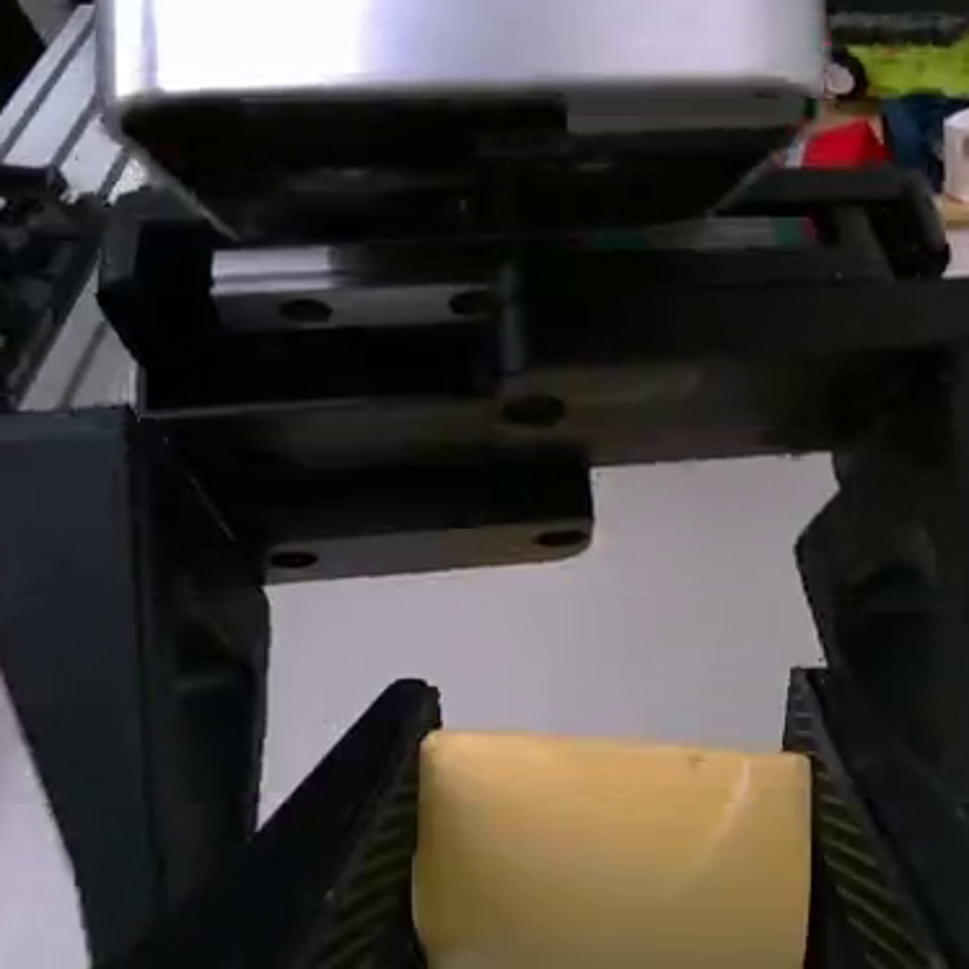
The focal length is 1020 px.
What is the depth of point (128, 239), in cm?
11.4
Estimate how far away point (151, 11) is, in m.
0.062
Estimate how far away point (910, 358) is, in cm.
11.7
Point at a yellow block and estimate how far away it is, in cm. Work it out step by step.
Position in the image: (571, 853)
Edges: (418, 851), (809, 851)
Size in pixels = 809 - 418 = 391 px
True size ≈ 3.1 cm
Distance from the camera = focal length × true size / size in pixels = 1020 × 3.1 / 391 = 8.1 cm
